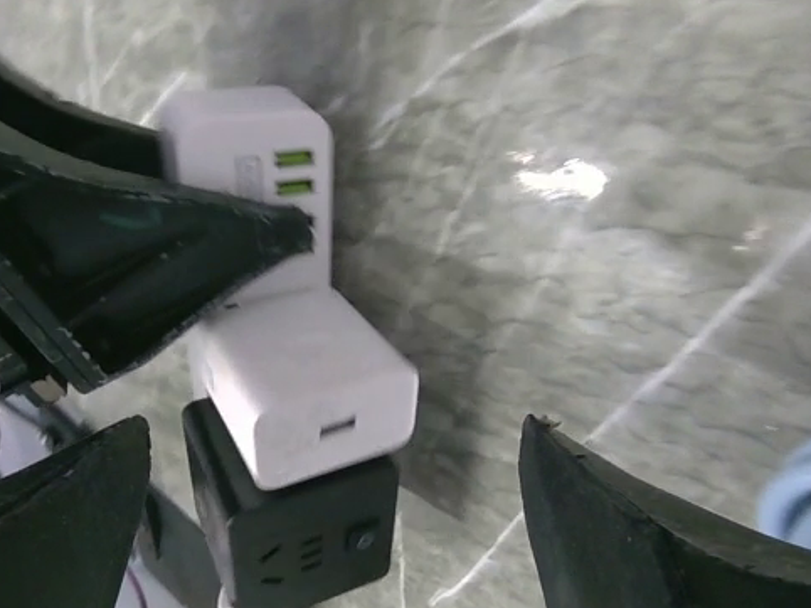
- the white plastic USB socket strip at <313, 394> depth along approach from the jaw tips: 2.7 cm
